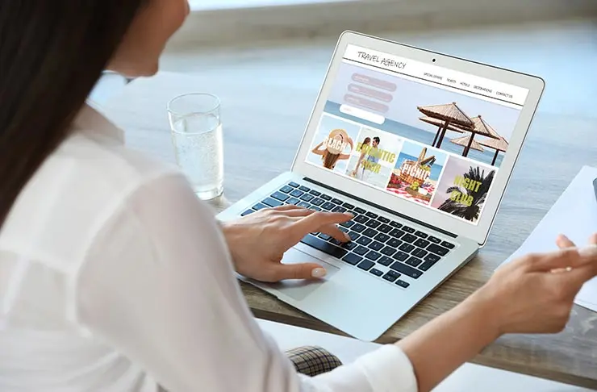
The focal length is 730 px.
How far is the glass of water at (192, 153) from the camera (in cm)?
121.3
